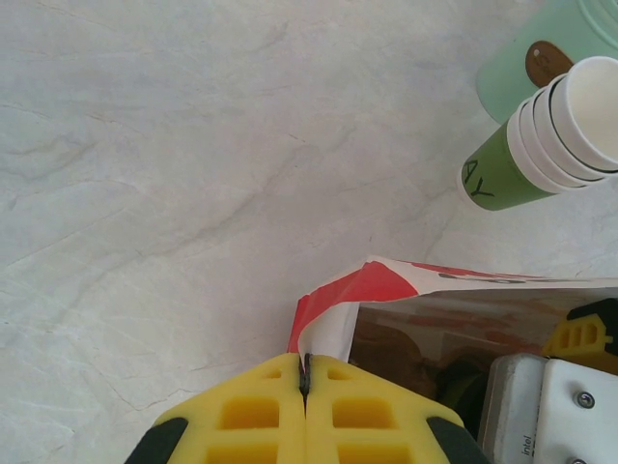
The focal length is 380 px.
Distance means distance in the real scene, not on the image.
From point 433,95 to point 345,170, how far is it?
0.492ft

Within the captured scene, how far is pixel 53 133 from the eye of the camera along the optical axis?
34.3cm

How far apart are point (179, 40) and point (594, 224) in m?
0.508

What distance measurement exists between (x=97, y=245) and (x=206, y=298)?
10.5 centimetres

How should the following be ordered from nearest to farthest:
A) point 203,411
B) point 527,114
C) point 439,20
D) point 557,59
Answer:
point 203,411 → point 527,114 → point 557,59 → point 439,20

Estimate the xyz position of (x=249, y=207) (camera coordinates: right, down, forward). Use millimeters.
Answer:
(-51, -25, 363)

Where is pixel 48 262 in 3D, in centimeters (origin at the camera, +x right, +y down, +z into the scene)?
(-21.5, 2.5, 31.7)

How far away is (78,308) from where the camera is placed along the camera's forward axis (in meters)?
0.313

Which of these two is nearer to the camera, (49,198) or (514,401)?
(514,401)

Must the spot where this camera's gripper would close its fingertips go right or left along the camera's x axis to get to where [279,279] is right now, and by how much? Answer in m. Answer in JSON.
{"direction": "left", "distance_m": 0.023}

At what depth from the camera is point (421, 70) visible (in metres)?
0.442

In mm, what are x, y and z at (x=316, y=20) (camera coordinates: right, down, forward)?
(14, -242, 429)

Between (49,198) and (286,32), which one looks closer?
(49,198)

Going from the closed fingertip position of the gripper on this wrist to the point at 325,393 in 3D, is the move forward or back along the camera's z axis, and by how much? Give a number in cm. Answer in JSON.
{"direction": "back", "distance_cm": 2.1}

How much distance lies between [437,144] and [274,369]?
0.395m

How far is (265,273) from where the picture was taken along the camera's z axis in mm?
351

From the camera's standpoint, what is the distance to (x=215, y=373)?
0.322m

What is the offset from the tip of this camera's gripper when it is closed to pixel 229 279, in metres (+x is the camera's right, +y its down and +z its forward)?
(-0.068, 0.007, 0.250)

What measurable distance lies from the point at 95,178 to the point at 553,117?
0.379 meters

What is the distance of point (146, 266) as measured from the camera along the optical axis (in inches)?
13.06

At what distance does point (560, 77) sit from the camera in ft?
0.929

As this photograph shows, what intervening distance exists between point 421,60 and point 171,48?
282mm

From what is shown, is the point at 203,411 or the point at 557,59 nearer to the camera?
the point at 203,411

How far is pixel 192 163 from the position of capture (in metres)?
0.362

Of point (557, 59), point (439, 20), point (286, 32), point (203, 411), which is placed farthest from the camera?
point (439, 20)

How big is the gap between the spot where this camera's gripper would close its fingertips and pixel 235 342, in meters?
0.253

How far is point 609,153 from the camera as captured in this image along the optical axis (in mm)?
259
